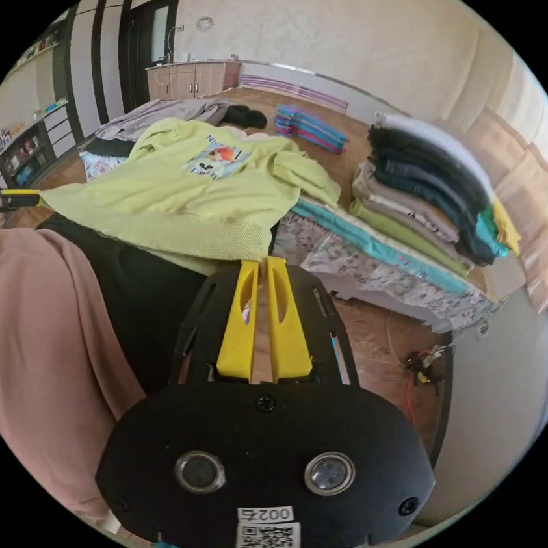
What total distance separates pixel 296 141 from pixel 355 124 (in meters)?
1.469

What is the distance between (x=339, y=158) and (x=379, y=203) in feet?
1.454

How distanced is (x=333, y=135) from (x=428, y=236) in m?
0.640

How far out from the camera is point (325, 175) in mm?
506

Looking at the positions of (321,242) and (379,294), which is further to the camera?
(379,294)

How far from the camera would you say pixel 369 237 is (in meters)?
0.570

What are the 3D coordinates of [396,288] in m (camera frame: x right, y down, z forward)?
(0.577, 0.075, 0.746)

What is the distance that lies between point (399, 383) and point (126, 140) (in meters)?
2.034

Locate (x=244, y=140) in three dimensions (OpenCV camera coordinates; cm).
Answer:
(-11.1, -52.4, 59.0)

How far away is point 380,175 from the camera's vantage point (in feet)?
1.304

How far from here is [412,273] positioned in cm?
62.4

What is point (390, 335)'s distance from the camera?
42.28 inches

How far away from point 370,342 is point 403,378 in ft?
1.288

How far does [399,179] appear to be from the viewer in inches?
14.95

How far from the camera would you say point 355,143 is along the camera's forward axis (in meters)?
1.027

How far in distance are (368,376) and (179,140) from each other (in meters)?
1.516

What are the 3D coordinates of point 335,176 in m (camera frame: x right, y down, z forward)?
(0.257, -0.396, 0.660)

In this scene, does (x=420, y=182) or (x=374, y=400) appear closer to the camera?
(x=374, y=400)

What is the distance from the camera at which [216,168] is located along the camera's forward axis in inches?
17.99

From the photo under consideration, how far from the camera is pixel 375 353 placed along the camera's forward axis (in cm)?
99.8

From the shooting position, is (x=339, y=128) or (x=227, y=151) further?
(x=339, y=128)

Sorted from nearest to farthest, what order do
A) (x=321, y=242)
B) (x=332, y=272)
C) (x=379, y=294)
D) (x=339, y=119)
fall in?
(x=321, y=242) → (x=332, y=272) → (x=379, y=294) → (x=339, y=119)

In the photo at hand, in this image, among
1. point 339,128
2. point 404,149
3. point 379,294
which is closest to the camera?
point 404,149
